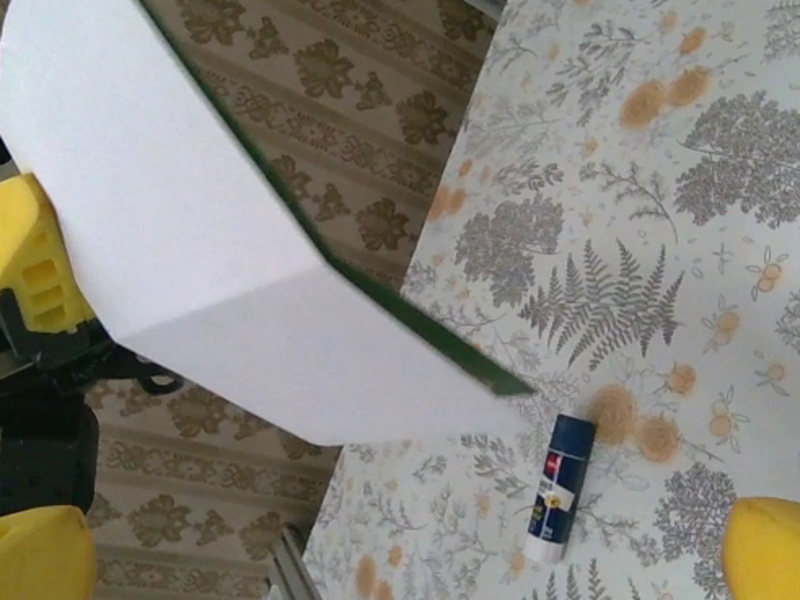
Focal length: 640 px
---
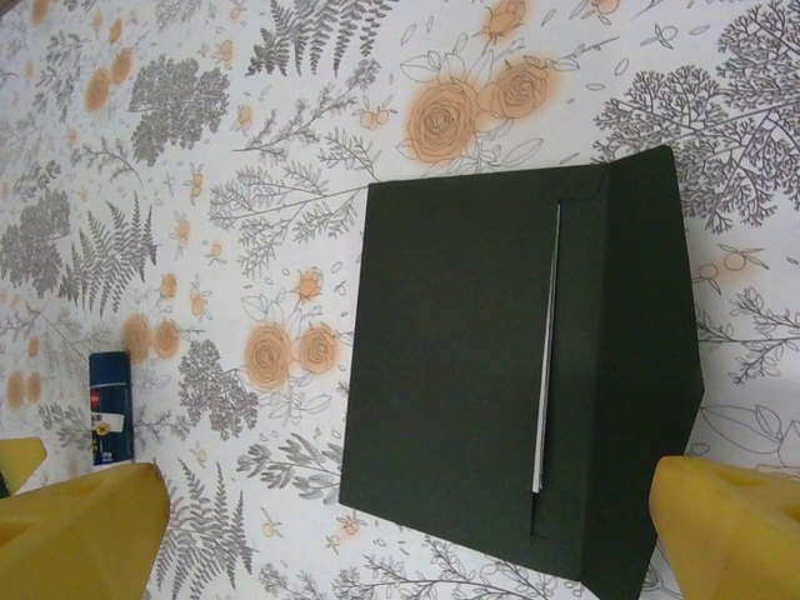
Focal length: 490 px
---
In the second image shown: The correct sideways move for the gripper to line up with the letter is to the right.
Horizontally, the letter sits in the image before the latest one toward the left.
